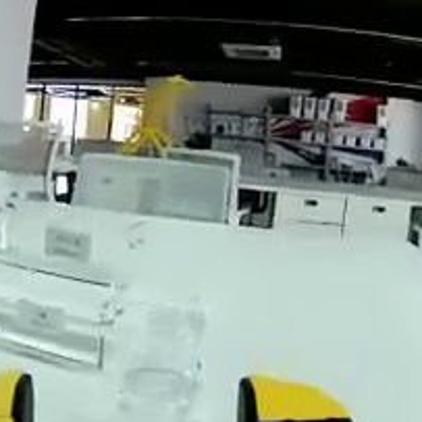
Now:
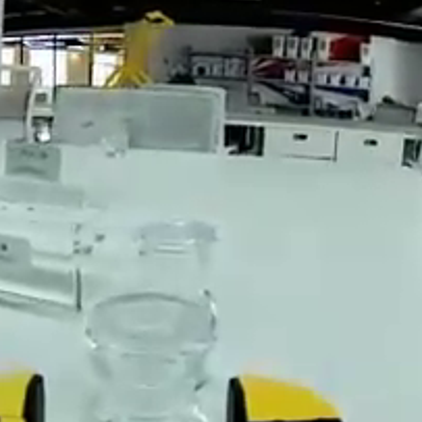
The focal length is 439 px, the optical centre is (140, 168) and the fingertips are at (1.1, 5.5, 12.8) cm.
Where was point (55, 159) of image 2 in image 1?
[86, 245]
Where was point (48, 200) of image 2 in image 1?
[80, 275]
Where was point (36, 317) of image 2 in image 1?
[66, 371]
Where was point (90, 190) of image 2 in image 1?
[112, 270]
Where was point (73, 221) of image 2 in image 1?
[101, 297]
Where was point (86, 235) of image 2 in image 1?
[110, 310]
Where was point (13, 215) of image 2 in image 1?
[50, 287]
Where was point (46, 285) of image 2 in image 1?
[76, 346]
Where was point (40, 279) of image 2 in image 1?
[71, 341]
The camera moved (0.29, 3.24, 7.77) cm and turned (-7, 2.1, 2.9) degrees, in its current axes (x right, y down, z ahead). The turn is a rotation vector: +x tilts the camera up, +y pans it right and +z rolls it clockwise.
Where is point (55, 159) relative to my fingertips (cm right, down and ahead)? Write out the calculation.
Same point in image 1: (86, 245)
Lens distortion: small
Without the rotation = (86, 245) rotated by (7, -2.1, -2.9) degrees = (73, 194)
Shift in y = 194 - 159 = 35 px
Pixels from centre = 194 - 168 = 26 px
Depth = (focal length · move down - pixels from centre · move ahead) / shift = (439 · 3.24 - 26 · 7.77) / 35 = (1422.36 - 202.02) / 35 = 1220.34 / 35 = 34.9 cm
Right of the camera ≈ -6.9 cm
Down from the camera ≈ -0.8 cm
Offset = (right, down, depth) - fingertips = (-6.9, -0.8, 34.9) - (1.1, 5.5, 12.8) = (-8.0, -6.3, 22.1) cm
Between the fingers? no
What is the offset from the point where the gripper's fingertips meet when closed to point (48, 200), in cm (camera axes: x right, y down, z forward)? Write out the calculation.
Same point in image 1: (80, 275)
Lens distortion: too large to triangulate
Estimated depth ≈ 33.7 cm
Right of the camera = (x - centre x) · depth / focal length = (48 - 140) · 33.7 / 439 = -7.1 cm
Down from the camera = (y - centre y) · depth / focal length = (200 - 168) · 33.7 / 439 = 2.5 cm
Offset = (right, down, depth) - fingertips = (-7.1, 2.5, 33.7) - (1.1, 5.5, 12.8) = (-8.2, -3.0, 20.9) cm
Between the fingers? no
